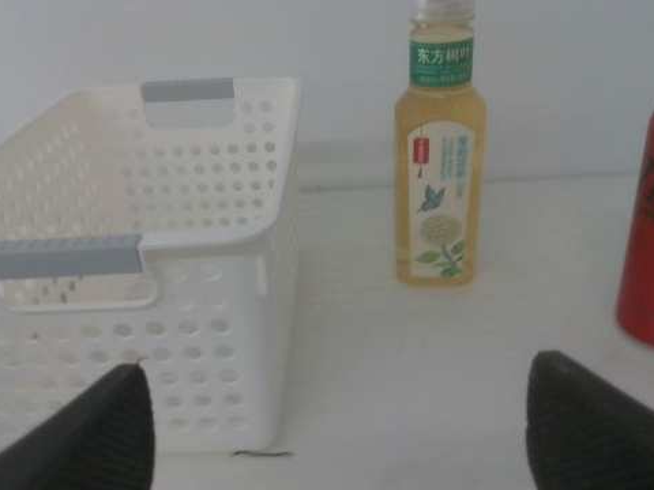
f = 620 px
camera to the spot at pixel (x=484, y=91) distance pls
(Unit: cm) 59.0 cm
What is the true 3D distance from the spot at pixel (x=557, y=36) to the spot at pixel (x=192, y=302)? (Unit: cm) 45.1 cm
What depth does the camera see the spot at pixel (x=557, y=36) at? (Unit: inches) 22.2 in
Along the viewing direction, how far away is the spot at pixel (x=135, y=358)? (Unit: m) 0.291 m
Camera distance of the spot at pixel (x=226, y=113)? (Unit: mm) 484 mm
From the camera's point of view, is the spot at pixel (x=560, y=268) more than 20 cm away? Yes
